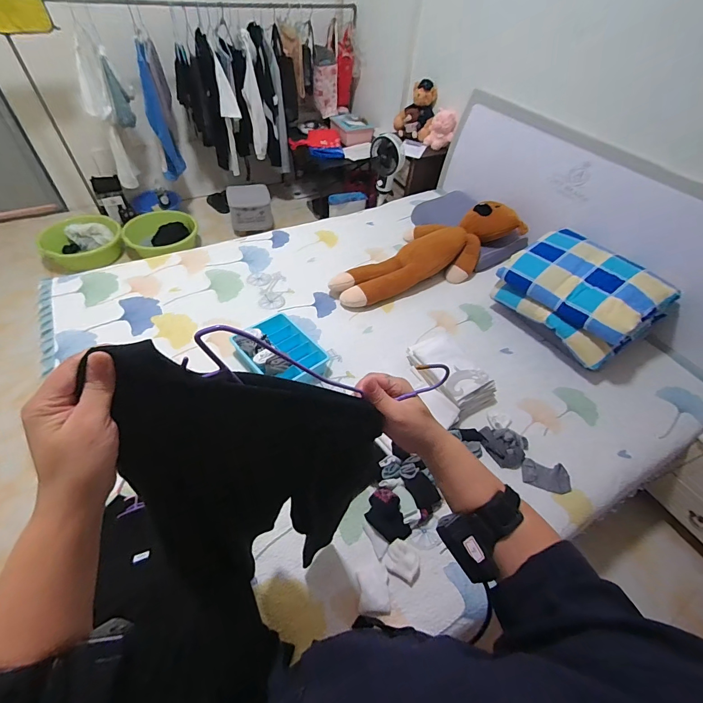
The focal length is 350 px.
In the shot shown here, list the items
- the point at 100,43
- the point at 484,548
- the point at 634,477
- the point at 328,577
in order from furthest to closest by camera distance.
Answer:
the point at 100,43
the point at 634,477
the point at 328,577
the point at 484,548

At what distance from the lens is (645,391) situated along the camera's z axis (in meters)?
1.301

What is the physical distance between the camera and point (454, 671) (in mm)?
261

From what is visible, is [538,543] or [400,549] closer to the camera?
[538,543]

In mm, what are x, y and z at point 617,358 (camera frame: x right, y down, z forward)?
(998, 26, 1330)

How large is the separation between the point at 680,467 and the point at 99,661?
1.755 meters

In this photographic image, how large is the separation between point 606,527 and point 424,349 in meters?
1.294

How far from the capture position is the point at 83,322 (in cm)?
132.3

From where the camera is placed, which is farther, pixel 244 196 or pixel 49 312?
pixel 244 196

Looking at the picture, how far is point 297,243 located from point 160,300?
2.257ft

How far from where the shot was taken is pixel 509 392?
1.281m

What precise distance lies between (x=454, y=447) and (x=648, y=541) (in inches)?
68.02

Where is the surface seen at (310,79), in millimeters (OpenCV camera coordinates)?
(-272, -1815, 2362)

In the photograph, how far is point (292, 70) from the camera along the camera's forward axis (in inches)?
88.93

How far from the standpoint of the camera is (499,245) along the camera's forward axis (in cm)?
173.1

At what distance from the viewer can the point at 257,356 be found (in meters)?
1.226

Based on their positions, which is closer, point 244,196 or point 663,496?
point 663,496

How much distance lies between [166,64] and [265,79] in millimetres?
575

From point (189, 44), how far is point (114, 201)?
1043 mm

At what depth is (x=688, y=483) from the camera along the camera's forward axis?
1.311 m

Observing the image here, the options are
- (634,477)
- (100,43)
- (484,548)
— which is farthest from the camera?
(100,43)

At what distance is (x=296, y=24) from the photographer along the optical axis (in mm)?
2178

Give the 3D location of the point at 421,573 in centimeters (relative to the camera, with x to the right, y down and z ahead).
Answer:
(17.8, 56.9, 90.6)
